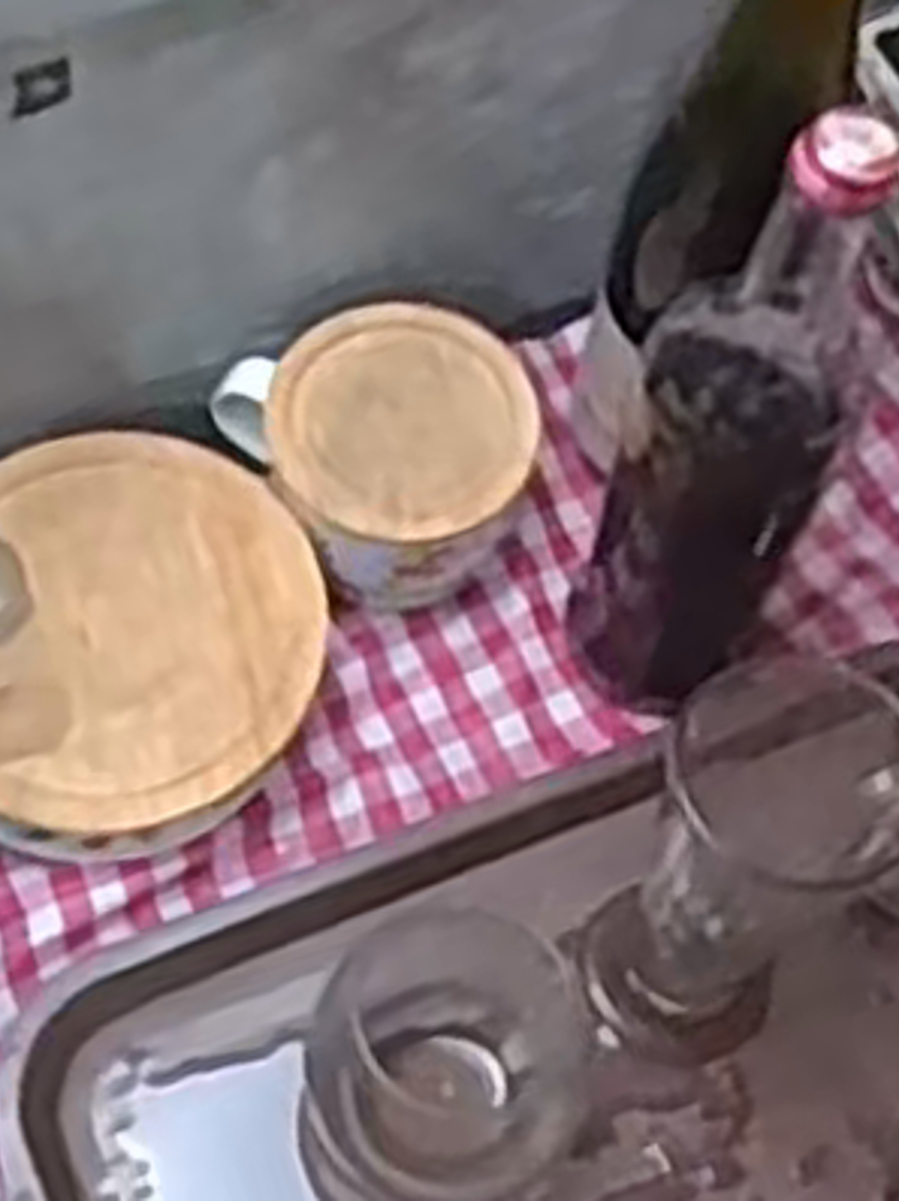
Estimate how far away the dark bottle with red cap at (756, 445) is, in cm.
66.4
